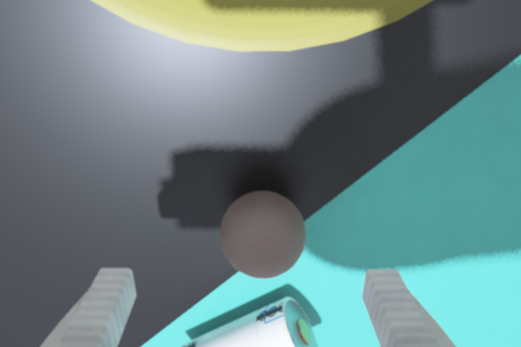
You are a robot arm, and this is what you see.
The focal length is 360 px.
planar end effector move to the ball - right: 0.4 cm; up: 0.8 cm
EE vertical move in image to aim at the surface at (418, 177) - up
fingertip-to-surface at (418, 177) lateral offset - right: 5.5 cm
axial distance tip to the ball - 0.9 cm
